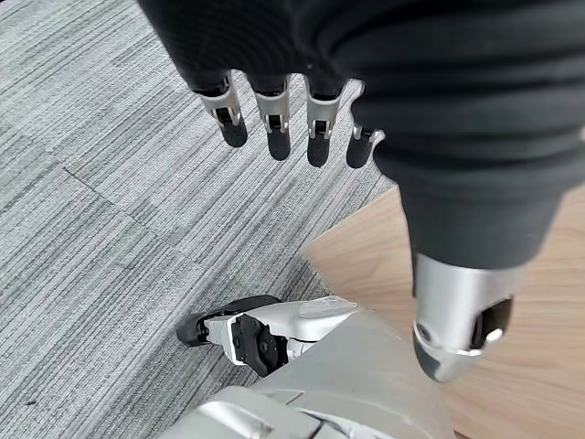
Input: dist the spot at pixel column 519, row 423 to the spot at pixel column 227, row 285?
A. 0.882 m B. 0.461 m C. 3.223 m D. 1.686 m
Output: B.
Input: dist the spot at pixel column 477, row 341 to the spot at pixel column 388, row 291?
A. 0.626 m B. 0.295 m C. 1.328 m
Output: B.
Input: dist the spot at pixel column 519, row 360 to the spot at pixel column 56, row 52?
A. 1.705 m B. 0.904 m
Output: B.
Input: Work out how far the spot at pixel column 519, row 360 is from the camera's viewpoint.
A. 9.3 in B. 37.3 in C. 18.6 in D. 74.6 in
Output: A.
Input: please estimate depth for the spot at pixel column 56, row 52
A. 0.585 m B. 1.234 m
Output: A.
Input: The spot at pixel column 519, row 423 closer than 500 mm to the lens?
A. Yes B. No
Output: A.
